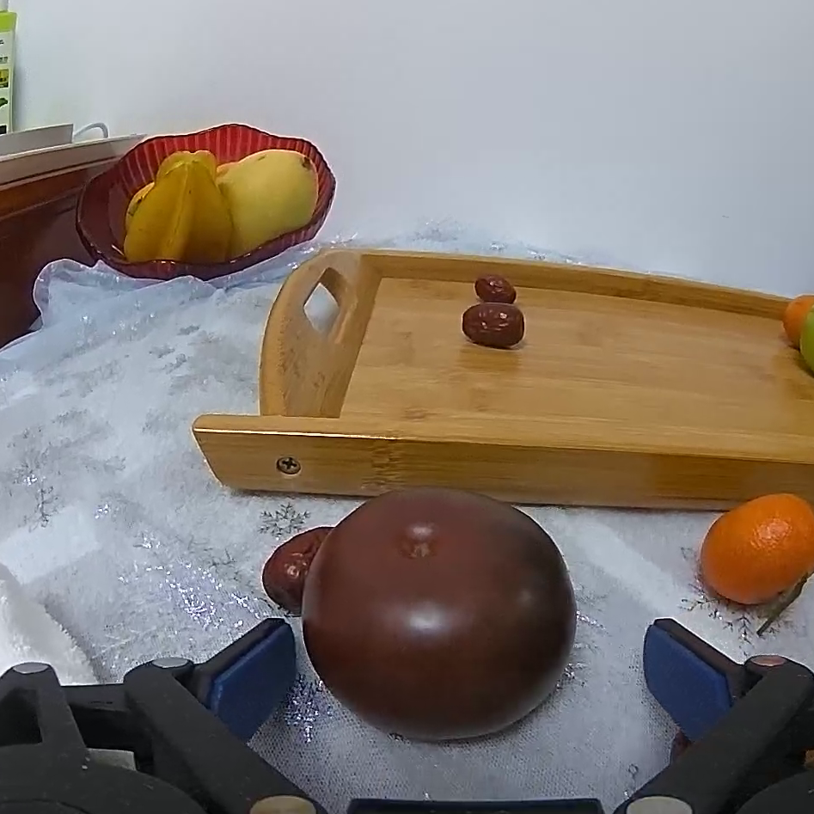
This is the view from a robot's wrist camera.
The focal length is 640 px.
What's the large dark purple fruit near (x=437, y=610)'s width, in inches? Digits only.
2.5
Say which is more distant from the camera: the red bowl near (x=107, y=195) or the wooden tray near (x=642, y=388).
red bowl
